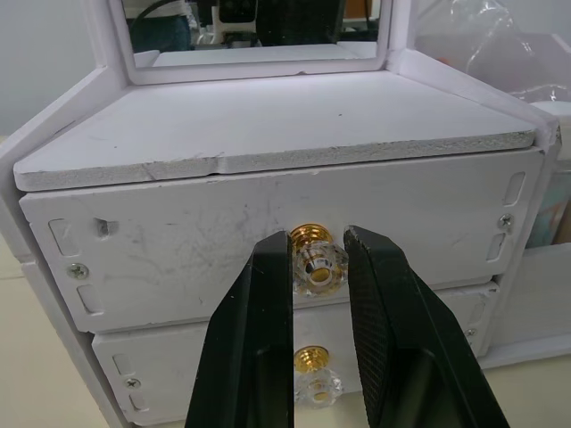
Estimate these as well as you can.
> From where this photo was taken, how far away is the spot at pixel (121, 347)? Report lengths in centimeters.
12.3
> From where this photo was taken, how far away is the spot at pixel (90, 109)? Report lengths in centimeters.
15.1
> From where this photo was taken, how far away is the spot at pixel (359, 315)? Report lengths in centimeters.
8.0
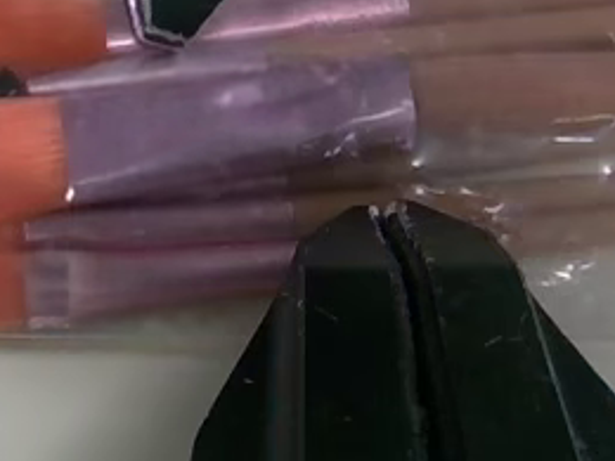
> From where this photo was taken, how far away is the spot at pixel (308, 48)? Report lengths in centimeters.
11.6
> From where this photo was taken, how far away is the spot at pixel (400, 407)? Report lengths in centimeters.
6.4
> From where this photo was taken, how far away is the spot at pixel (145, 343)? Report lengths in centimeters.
9.9
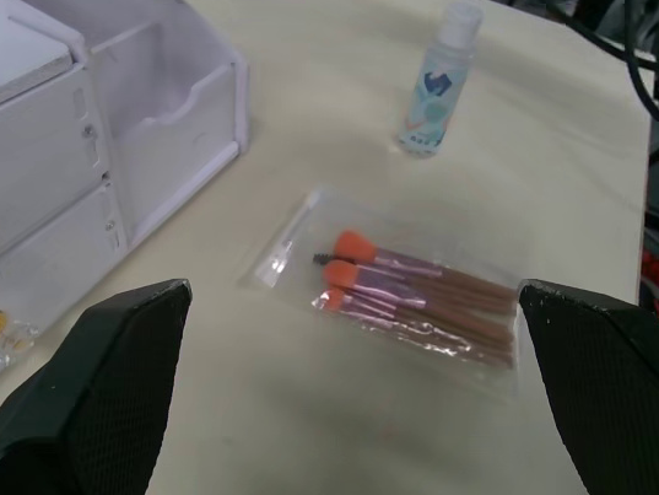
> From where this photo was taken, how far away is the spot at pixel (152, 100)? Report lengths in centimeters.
26.6
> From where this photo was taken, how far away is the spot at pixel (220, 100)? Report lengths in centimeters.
28.6
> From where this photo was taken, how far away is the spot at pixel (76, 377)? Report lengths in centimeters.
6.0
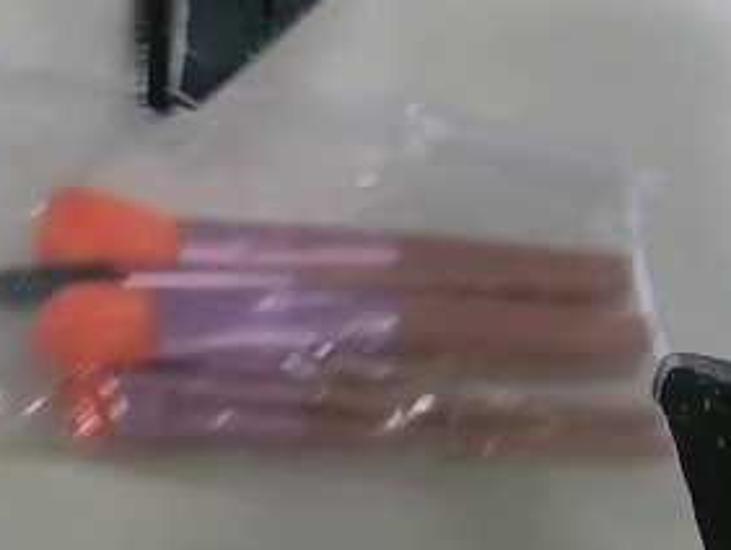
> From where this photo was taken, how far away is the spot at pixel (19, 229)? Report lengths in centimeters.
17.2
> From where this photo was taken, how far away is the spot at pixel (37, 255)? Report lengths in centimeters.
16.6
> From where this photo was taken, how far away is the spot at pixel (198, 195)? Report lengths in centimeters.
18.8
